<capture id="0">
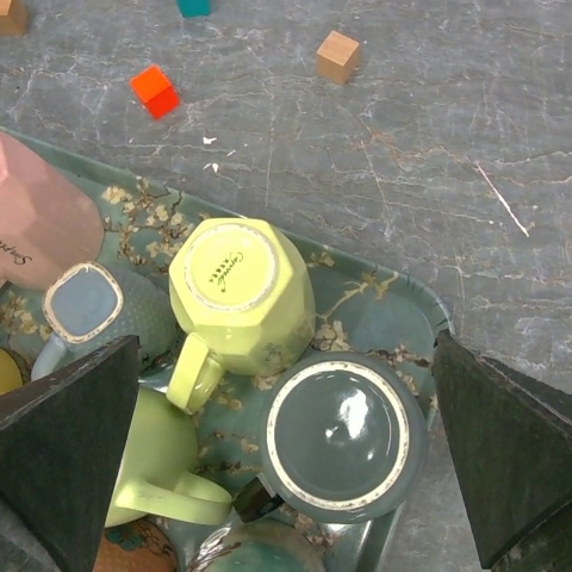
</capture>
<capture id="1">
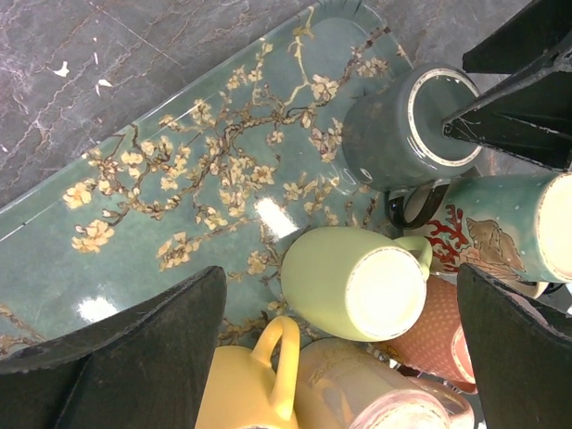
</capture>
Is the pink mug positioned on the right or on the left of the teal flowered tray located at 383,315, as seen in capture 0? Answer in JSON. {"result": "left"}
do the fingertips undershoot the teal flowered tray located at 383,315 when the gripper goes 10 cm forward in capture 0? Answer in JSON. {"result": true}
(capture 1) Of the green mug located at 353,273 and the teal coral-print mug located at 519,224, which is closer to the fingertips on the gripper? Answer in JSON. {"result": "green mug"}
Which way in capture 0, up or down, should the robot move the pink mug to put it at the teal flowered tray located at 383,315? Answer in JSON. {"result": "down"}
